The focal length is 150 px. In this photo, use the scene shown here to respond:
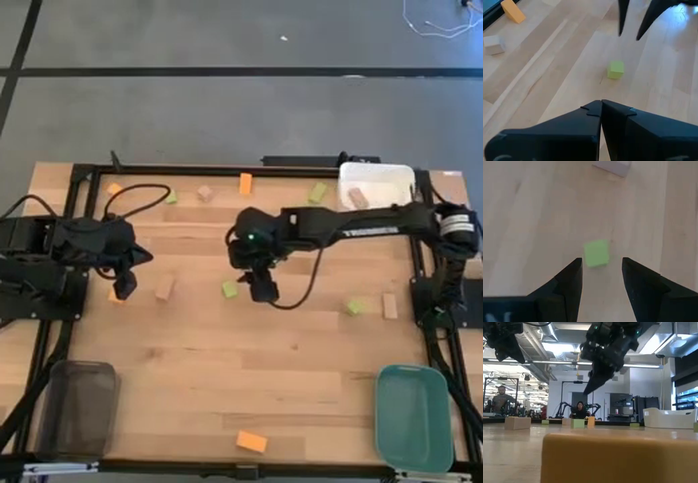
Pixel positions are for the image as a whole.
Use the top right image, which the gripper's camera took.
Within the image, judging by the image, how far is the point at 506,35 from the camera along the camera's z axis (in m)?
0.36

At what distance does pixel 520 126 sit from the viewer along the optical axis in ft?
0.88

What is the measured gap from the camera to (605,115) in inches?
3.50

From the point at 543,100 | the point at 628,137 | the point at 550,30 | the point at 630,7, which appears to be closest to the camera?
the point at 628,137

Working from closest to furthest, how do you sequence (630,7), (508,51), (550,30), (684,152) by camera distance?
(684,152) < (508,51) < (550,30) < (630,7)

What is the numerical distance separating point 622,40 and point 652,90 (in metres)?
0.16

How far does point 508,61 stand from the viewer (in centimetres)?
32.7

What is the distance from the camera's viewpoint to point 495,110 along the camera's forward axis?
0.27m

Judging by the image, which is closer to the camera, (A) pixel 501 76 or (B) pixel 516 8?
(A) pixel 501 76

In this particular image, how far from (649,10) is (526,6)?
342mm

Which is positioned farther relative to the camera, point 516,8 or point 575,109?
point 516,8

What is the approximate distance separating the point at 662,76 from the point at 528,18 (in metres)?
0.39

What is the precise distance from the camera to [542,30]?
15.09 inches

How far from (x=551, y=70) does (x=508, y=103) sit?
113 mm

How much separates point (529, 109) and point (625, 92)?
21.1 cm

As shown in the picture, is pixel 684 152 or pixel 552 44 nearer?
pixel 684 152

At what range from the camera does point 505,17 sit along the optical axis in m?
0.39

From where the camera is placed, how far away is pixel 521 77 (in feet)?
1.03

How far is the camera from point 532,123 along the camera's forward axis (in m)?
0.28

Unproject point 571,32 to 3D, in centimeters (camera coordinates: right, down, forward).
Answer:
(-5.3, -13.0, 39.4)

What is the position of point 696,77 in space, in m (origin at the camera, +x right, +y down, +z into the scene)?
(0.279, -0.009, 0.386)

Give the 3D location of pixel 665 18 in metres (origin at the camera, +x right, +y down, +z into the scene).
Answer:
(0.248, -0.204, 0.482)

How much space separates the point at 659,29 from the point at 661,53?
0.10m
